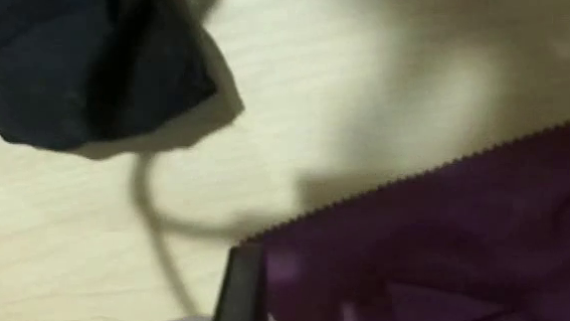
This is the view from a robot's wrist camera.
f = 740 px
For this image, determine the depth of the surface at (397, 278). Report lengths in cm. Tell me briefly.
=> The surface at (397, 278) lies at roughly 28.6cm from the camera.
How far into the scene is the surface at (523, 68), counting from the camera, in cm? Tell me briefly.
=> Looking through the camera, the surface at (523, 68) is about 25.6cm away.
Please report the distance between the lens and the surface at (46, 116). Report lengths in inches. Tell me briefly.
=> The range from the camera to the surface at (46, 116) is 9.4in.
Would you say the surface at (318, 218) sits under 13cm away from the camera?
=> no
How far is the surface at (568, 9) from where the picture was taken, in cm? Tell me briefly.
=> The surface at (568, 9) sits 24.6cm from the camera.
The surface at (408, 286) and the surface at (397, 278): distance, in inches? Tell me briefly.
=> A string stretched from the surface at (408, 286) to the surface at (397, 278) would measure 0.2in.
